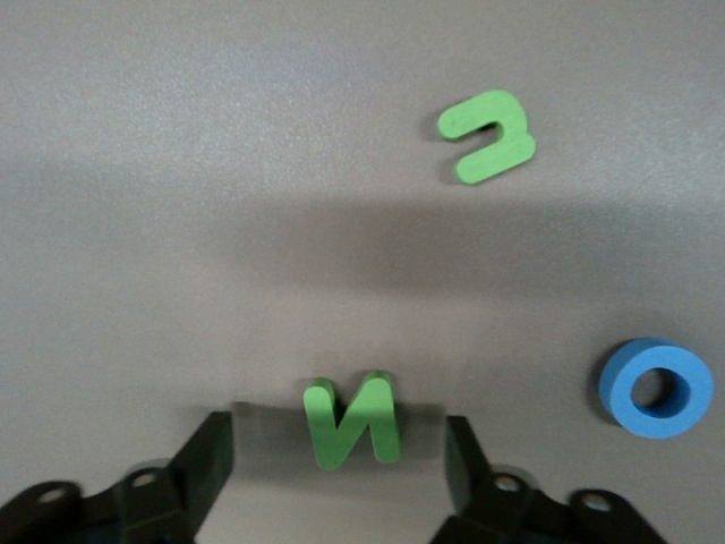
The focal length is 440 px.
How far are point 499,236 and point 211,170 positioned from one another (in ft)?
0.310

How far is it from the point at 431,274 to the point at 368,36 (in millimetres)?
76

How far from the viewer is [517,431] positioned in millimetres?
155

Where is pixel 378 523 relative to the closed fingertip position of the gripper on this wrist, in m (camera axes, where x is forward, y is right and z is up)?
(-0.001, 0.015, -0.030)

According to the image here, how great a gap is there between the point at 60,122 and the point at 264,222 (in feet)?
0.233

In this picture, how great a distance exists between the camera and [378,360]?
0.494 ft

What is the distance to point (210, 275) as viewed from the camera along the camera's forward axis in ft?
0.479

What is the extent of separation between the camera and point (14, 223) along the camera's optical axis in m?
0.144

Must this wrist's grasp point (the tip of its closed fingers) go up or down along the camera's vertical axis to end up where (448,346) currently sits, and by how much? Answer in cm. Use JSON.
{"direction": "up", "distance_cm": 3.9}

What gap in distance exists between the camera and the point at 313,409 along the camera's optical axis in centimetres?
14.8

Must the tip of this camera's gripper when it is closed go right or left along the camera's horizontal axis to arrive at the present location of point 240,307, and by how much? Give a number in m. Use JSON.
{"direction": "left", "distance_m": 0.032}

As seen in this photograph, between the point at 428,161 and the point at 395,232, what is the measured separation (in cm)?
2.5

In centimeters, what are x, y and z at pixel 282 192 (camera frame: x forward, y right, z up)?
(14.0, -2.7, 2.7)

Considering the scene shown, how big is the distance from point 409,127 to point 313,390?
0.090m

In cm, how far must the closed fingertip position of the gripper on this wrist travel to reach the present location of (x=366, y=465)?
1.3

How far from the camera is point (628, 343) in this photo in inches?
5.81

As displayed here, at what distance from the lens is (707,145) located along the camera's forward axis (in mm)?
135

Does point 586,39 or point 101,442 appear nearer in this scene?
point 586,39

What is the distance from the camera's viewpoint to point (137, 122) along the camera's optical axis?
0.137 m

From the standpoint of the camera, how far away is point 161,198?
0.141 metres

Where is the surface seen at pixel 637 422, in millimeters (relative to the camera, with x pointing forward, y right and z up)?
(144, 90, -48)

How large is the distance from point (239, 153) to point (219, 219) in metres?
0.022

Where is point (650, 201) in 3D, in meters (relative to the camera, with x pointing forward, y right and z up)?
(0.139, 0.091, 0.024)

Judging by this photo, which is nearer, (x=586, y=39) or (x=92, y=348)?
(x=586, y=39)

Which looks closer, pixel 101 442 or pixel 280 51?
pixel 280 51
